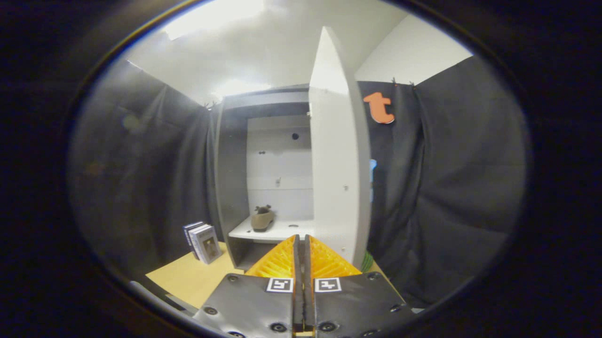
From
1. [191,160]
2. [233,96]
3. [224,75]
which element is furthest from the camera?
[224,75]

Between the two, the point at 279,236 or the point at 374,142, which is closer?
the point at 279,236

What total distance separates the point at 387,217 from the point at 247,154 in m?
0.940

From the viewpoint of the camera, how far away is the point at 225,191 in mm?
519

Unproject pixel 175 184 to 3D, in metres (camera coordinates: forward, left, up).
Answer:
(0.598, 0.680, -0.058)

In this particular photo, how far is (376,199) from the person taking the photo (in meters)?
0.861

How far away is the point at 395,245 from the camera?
2.805 ft

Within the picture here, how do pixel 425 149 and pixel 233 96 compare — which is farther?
pixel 425 149

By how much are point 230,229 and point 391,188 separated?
88.0 centimetres

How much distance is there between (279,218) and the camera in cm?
73.0

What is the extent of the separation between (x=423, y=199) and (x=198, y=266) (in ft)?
4.470

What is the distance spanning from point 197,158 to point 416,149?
1.307 metres

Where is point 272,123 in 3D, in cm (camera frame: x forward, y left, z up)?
(77.7, 17.5, 32.2)

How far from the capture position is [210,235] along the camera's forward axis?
0.656 m

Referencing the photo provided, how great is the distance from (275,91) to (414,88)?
0.969 meters

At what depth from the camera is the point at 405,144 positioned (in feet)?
2.534

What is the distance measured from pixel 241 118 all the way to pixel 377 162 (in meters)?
0.800

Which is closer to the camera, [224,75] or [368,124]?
[368,124]

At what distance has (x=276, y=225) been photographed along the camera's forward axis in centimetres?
61.2

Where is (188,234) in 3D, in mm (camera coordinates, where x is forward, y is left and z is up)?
(549, 582, -341)

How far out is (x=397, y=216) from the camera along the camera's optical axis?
831mm

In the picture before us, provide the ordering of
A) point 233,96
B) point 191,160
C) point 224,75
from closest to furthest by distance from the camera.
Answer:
point 233,96, point 191,160, point 224,75

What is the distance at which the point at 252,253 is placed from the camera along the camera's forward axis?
2.027 feet
